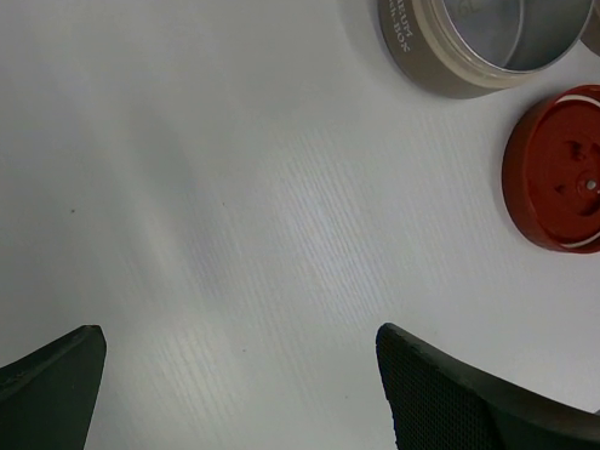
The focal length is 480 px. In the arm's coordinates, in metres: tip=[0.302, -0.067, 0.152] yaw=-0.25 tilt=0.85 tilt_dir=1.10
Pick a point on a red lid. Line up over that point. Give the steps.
Red lid: pixel (566, 167)
Spot straight below the gripper: (182, 296)
Error right in the image ~ 0.278 m
Error up in the image ~ 0.087 m
Image right, in the arm's axes = (cos(yaw), sin(yaw)) = (cos(-0.25), sin(-0.25)) = (0.969, -0.247)
Image up, in the arm's axes = (-sin(yaw), cos(yaw)) = (0.247, 0.969)
Move = error right * image right + error up * image up = 0.278 * (0.969, -0.247) + 0.087 * (0.247, 0.969) = (0.291, 0.016) m
Target = tip + move = (0.302, -0.067) + (0.291, 0.016) = (0.593, -0.051) m
Length of the move = sqrt(0.291**2 + 0.016**2) = 0.291 m
Lined up before moving (within 0.02 m)? 0.291 >= 0.02, so no
